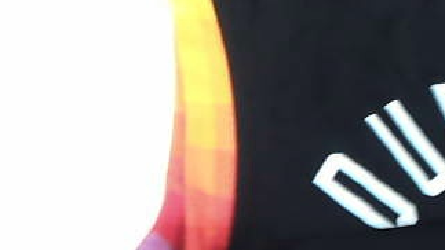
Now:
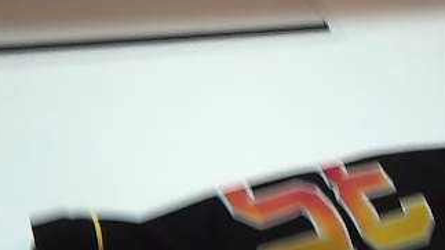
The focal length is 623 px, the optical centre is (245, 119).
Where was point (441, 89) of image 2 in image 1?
out of view
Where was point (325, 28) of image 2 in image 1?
out of view
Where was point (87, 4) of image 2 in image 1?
out of view
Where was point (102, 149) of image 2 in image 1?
out of view
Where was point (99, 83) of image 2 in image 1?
out of view
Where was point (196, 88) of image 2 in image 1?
out of view
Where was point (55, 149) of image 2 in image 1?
out of view
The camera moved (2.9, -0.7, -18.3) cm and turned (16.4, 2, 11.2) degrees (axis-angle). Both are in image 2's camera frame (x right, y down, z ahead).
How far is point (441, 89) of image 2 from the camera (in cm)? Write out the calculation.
Same point in image 1: out of view, so can't triangulate
Depth ~ 60.7 cm
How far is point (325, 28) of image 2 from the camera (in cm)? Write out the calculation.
Same point in image 1: out of view, so can't triangulate
Depth ~ 64.5 cm
